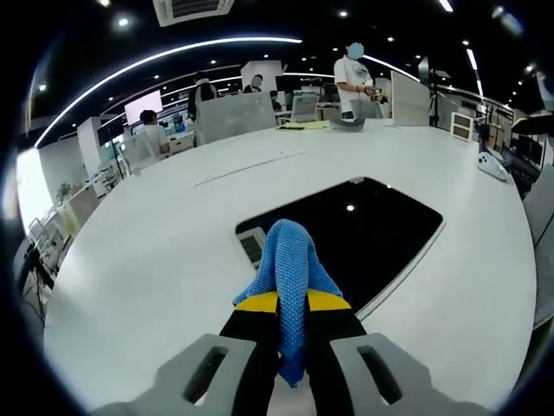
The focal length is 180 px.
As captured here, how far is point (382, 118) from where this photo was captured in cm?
139.5

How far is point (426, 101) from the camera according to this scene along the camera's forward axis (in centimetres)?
98.1

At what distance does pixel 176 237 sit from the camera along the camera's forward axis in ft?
0.697

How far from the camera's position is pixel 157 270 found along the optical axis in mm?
164

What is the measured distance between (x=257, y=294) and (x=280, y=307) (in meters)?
0.023

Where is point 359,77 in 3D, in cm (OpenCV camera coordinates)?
(65.7, -122.4, 123.7)

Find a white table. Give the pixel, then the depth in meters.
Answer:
(156, 251), 0.192 meters

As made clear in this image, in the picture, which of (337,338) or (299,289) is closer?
(337,338)

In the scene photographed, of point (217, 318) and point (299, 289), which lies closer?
point (299, 289)

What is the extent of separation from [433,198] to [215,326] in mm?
326

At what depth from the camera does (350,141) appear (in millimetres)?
541

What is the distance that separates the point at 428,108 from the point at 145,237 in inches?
74.64

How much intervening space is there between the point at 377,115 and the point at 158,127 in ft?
7.380

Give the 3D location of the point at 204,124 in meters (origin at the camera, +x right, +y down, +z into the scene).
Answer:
(-0.483, -0.508, 0.895)

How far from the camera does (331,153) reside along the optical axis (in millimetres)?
431

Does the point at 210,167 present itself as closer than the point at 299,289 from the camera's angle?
No

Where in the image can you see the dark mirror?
(381,225)

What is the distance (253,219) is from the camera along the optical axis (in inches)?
8.64

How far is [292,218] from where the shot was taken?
21.2cm

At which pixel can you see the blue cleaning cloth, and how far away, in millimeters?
(290, 269), 108 millimeters
